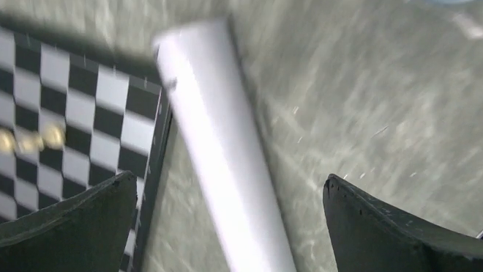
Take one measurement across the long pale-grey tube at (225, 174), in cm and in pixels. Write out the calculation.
True size ≈ 6.2 cm
Edges: (200, 182), (265, 164)
Size in pixels = √((265 − 200)² + (182 − 164)²) = 67 px
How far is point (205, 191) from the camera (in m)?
0.29
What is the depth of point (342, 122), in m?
0.29
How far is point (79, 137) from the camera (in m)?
0.35
